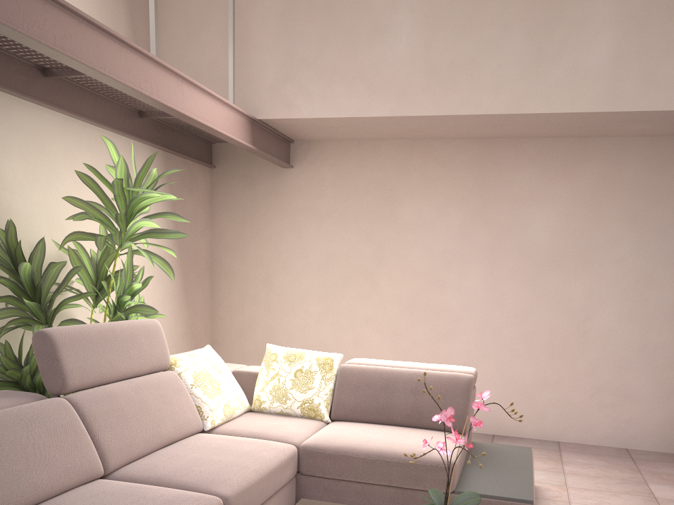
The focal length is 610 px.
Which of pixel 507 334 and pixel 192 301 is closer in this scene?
pixel 507 334

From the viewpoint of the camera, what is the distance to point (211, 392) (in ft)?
10.4

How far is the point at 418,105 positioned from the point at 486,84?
44 centimetres

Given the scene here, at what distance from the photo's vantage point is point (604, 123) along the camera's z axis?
4.29 m

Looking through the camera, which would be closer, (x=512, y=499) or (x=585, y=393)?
(x=512, y=499)

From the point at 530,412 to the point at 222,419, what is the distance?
2.63 metres

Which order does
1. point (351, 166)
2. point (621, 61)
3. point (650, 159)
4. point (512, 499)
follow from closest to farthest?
1. point (512, 499)
2. point (621, 61)
3. point (650, 159)
4. point (351, 166)

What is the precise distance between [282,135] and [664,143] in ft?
9.01

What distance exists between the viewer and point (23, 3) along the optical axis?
2.70 m

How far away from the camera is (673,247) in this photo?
14.6 ft

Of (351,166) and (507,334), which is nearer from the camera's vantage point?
(507,334)

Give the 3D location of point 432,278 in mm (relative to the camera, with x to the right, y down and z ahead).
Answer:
(754, 203, 4951)

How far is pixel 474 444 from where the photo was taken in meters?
3.55

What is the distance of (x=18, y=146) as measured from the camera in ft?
11.6

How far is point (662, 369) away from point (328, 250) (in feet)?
8.98

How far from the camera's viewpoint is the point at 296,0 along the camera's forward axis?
4636 millimetres

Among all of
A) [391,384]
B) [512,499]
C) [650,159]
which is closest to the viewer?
[512,499]

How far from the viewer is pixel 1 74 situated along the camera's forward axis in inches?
136

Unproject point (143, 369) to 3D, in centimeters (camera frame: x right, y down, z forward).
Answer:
(-92, 54, 289)

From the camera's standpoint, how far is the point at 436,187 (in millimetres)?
4978

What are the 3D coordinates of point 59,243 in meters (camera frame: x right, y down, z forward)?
(-1.62, -0.04, 3.78)

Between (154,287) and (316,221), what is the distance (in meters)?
1.41

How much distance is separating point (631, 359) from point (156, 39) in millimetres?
3718
